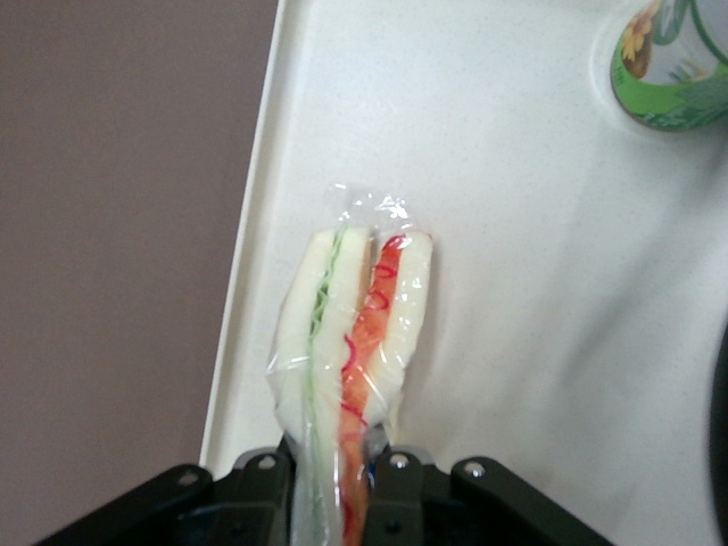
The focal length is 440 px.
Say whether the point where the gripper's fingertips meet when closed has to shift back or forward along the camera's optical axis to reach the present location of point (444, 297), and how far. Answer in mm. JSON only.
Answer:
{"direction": "forward", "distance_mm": 37}

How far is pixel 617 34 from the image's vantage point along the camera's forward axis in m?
0.17

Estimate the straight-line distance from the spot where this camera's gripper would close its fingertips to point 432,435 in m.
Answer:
0.06

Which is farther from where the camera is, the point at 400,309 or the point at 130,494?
the point at 400,309

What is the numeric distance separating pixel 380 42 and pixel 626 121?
0.345 ft

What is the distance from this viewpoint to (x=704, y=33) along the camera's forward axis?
11.2cm

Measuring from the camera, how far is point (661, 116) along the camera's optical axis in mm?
158

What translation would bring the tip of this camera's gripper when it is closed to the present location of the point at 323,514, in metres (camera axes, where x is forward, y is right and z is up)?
(-0.035, -0.003, -0.013)

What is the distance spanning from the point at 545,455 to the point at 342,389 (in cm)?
10.9

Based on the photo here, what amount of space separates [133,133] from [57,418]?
164 mm

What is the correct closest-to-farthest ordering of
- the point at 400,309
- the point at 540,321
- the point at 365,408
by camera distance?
the point at 365,408 < the point at 400,309 < the point at 540,321

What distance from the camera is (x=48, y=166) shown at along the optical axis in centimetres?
22.7

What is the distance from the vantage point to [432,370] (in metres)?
0.20

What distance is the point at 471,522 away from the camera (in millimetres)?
96

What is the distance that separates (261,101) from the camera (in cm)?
20.2

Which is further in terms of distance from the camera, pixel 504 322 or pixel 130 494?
pixel 504 322

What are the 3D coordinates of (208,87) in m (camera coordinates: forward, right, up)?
(0.206, -0.076, 0.088)

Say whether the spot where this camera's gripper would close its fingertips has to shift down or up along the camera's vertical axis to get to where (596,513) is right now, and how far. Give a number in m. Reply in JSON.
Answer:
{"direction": "down", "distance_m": 0.052}

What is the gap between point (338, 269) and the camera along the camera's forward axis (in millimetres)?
167

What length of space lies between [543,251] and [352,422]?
0.11 metres

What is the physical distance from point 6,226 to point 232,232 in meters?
0.13

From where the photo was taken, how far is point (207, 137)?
0.685 ft

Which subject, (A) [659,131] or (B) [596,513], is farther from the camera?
(B) [596,513]

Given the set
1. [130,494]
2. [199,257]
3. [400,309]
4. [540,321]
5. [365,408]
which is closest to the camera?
[130,494]

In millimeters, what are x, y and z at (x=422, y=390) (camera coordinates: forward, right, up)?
(198, 24, -53)

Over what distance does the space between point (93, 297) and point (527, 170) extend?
224mm

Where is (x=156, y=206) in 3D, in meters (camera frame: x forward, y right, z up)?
(0.218, -0.106, 0.034)
